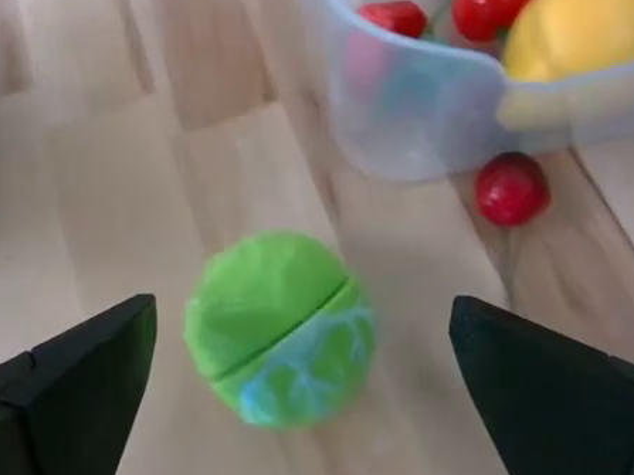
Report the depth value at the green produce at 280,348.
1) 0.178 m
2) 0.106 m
2) 0.106 m
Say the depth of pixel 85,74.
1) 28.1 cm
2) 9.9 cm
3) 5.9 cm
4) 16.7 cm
4) 16.7 cm
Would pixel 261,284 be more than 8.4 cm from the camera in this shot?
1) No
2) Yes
2) Yes
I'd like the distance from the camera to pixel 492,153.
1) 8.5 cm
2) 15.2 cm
2) 15.2 cm
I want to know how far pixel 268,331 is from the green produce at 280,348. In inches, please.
0.2 in
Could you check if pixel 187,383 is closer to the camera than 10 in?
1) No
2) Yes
2) Yes
